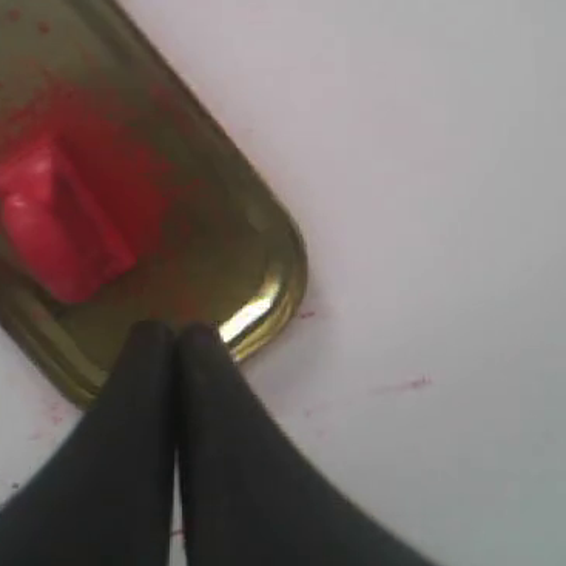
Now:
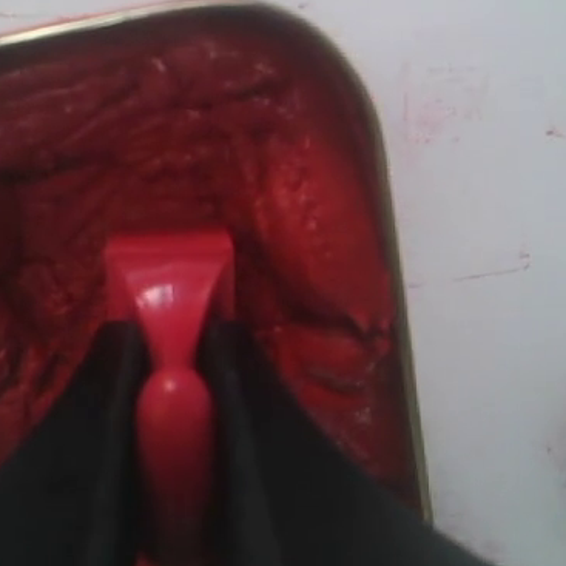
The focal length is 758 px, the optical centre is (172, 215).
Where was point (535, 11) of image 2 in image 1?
out of view
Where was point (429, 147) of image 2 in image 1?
out of view
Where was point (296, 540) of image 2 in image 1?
on the gripper
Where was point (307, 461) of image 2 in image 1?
on the gripper
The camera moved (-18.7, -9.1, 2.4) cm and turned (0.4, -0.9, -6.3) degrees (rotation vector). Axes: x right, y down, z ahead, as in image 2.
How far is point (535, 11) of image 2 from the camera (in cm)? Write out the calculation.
Match in image 1: out of view, so can't triangulate
Depth by eye ≈ 17.8 cm
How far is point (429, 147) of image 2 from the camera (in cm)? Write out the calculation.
Match in image 1: out of view, so can't triangulate
Depth by eye ≈ 18.1 cm
